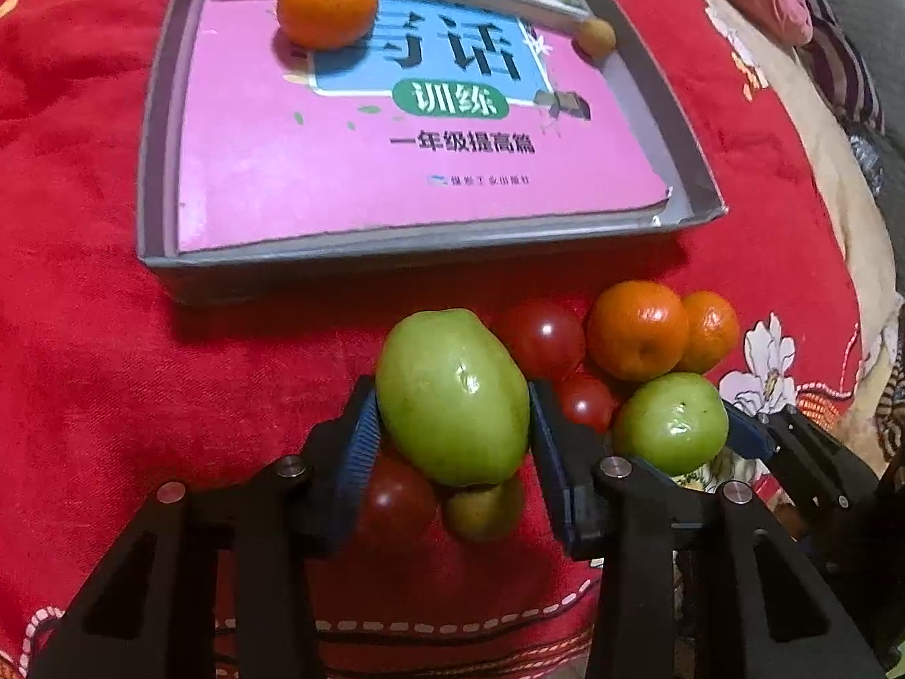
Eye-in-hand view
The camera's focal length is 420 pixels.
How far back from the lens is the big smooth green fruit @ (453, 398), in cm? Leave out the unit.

10

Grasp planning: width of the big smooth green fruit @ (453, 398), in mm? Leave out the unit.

40

